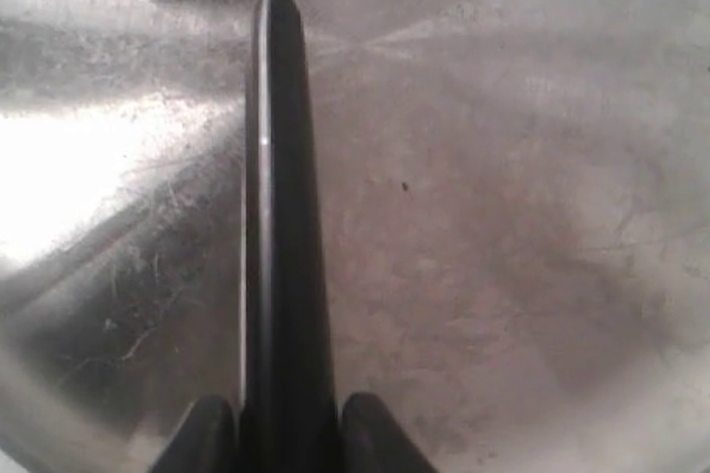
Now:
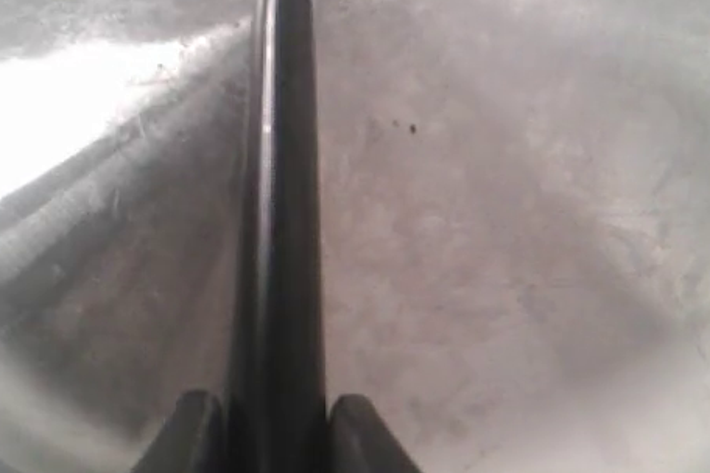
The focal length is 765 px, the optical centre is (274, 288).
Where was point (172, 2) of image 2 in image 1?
[195, 93]
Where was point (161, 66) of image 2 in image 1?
[187, 146]
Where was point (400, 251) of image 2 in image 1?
[400, 291]
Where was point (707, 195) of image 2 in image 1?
[664, 229]
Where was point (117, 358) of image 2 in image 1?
[162, 395]
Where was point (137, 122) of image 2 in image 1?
[170, 194]
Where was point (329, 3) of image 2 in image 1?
[327, 86]
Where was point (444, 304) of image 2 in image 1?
[440, 334]
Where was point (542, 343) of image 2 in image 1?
[528, 364]
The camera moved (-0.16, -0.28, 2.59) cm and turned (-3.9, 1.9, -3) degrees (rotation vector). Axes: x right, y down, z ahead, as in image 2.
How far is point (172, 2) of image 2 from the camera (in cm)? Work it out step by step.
In image 1: (195, 93)
Lens distortion: small
Without the rotation = (195, 93) rotated by (3.9, -1.9, 3) degrees = (179, 31)
Disparity in y = 31 − 2 = 29 px
Pixels from centre = 31 − 288 = -257 px
Depth = (focal length × move down − pixels from centre × move ahead) ÷ disparity = (765 × (-0.28) − (-257) × 2.59) ÷ 29 = (-214.2 − (-665.63)) ÷ 29 = 451.43 ÷ 29 = 15.6 cm
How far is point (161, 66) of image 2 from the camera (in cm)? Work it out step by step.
In image 1: (187, 146)
Lens distortion: small
Without the rotation = (187, 146) rotated by (3.9, -1.9, 3) degrees = (169, 86)
Disparity in y = 86 − 66 = 20 px
Pixels from centre = 86 − 288 = -202 px
Depth = (focal length × move down − pixels from centre × move ahead) ÷ disparity = (765 × (-0.28) − (-202) × 2.59) ÷ 20 = (-214.2 − (-523.18)) ÷ 20 = 308.98 ÷ 20 = 15.4 cm
